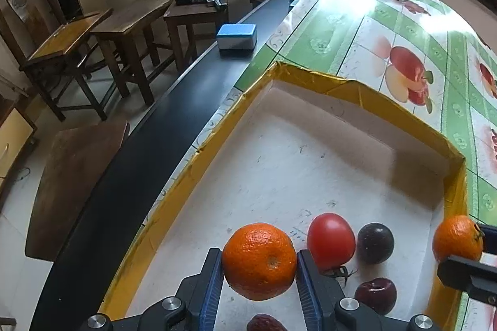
Question: The red tomato @ (331, 237) to the mandarin @ (258, 254), how far, in cm?
Answer: 6.0

Question: What gripper opening do I need for the mandarin @ (258, 254), in cm?
Answer: 3.3

Question: From where the camera stands, is the mandarin @ (258, 254) or the red tomato @ (331, 237) closer?
Answer: mandarin

